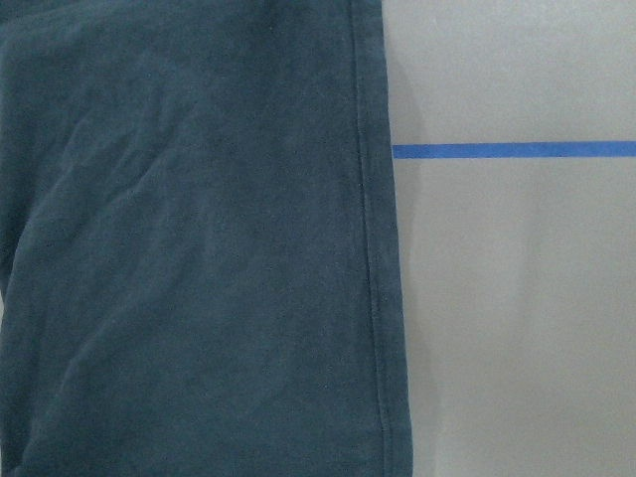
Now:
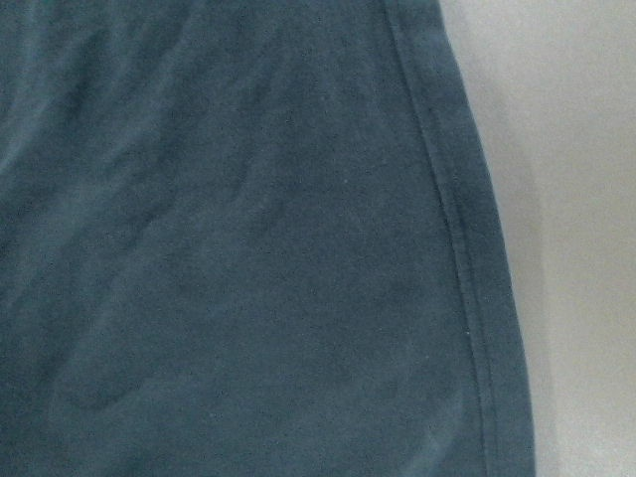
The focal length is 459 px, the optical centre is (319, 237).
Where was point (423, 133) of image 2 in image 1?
[378, 371]
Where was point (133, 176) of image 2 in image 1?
[200, 344]
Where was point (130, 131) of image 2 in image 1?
[205, 317]
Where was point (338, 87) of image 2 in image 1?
[333, 329]
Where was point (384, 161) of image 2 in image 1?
[350, 382]
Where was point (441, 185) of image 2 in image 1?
[381, 406]
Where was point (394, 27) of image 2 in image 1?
[374, 302]
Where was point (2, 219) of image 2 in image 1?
[116, 345]
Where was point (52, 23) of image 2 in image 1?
[172, 238]
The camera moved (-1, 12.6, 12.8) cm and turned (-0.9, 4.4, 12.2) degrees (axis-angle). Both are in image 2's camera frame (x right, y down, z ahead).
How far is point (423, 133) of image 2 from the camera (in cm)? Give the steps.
Match in image 1: (378, 371)
Lens distortion: small
Corrected for the turn = (378, 371) rotated by (0.9, -4.4, -12.2) degrees = (368, 351)
Disparity in y = 351 − 133 = 218 px
Pixels from centre = 351 − 237 = 114 px
Depth = (focal length × move down − pixels from centre × move ahead) ÷ disparity = (459 × 12.6 − 114 × 12.8) ÷ 218 = (5783.4 − 1459.2) ÷ 218 = 4324.2 ÷ 218 = 19.8 cm
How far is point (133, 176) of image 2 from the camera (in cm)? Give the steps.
Match in image 1: (200, 344)
Lens distortion: small
Corrected for the turn = (200, 344) rotated by (0.9, -4.4, -12.2) degrees = (188, 366)
Disparity in y = 366 − 176 = 190 px
Pixels from centre = 366 − 237 = 129 px
Depth = (focal length × move down − pixels from centre × move ahead) ÷ disparity = (459 × 12.6 − 129 × 12.8) ÷ 190 = (5783.4 − 1651.2) ÷ 190 = 4132.2 ÷ 190 = 21.7 cm
